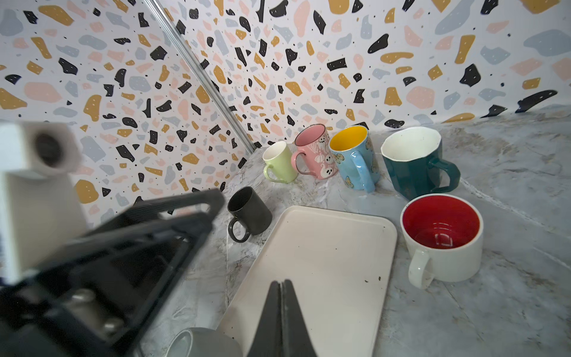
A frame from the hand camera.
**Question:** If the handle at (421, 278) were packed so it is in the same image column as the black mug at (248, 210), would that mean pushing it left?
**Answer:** Yes

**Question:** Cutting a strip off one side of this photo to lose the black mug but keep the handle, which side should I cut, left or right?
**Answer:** Left

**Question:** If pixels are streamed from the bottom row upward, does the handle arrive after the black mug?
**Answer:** No

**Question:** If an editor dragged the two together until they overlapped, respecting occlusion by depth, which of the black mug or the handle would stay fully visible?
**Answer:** The handle

